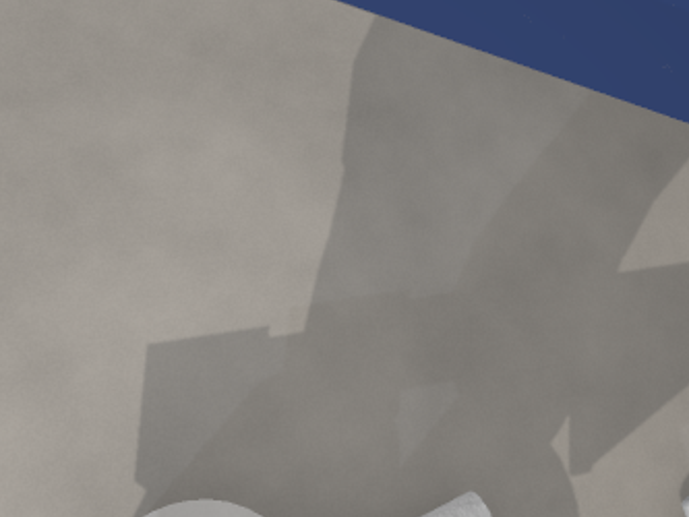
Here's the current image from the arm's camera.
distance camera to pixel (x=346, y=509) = 9 inches
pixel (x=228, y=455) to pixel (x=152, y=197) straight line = 3 inches
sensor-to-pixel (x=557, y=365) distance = 10 inches
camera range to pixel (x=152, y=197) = 9 inches
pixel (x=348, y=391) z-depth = 9 inches
